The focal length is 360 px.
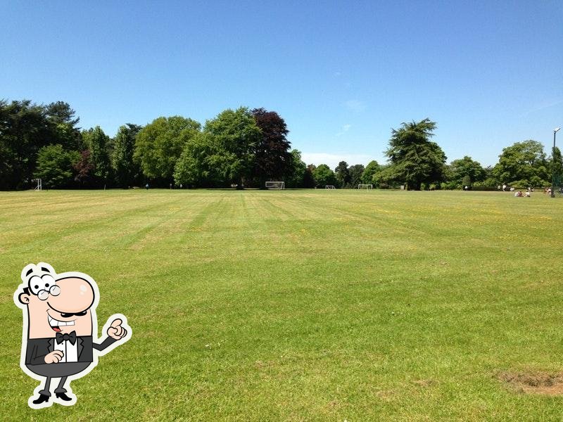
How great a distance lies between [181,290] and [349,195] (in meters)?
47.5

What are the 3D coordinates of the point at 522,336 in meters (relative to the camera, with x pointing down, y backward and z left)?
(1.89, -5.37, -3.63)

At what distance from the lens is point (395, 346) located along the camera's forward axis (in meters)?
5.04

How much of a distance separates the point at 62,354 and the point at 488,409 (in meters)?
4.08

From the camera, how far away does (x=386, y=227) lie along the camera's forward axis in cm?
1723

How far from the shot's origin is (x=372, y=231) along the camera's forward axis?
16.2m

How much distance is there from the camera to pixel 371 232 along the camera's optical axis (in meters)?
15.7

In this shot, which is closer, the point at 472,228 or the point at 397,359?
the point at 397,359

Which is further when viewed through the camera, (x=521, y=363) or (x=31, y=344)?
(x=521, y=363)

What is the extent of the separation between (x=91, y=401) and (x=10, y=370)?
4.55ft

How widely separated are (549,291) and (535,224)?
12.9m

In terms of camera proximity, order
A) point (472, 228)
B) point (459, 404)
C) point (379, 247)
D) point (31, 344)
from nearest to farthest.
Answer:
point (31, 344), point (459, 404), point (379, 247), point (472, 228)

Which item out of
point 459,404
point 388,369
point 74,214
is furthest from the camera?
point 74,214

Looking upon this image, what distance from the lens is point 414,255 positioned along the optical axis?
36.3 ft

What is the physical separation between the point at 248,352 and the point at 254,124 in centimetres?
7710

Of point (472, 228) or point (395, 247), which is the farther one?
point (472, 228)

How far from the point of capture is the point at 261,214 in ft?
76.5

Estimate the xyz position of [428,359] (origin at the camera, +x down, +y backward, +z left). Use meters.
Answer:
(1.94, -4.65, -1.93)

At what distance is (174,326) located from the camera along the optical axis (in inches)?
223

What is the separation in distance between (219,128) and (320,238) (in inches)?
2665

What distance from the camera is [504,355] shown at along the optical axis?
4.77m

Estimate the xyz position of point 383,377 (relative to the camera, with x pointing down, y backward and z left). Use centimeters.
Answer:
(197, -422, -121)

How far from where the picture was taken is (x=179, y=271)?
900cm
